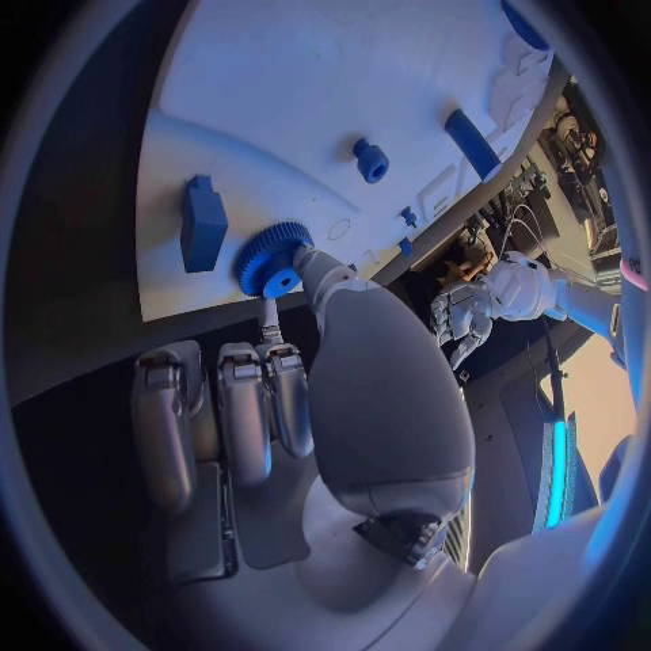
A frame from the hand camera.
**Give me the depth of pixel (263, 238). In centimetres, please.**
Approximately 10.3 centimetres.

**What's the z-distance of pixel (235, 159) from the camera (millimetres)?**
Approximately 58 millimetres.

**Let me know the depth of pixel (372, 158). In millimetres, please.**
Approximately 65 millimetres.

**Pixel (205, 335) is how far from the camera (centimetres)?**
Approximately 19.3 centimetres.

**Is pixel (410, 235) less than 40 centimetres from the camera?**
Yes.

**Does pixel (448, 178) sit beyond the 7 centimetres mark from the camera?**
Yes.

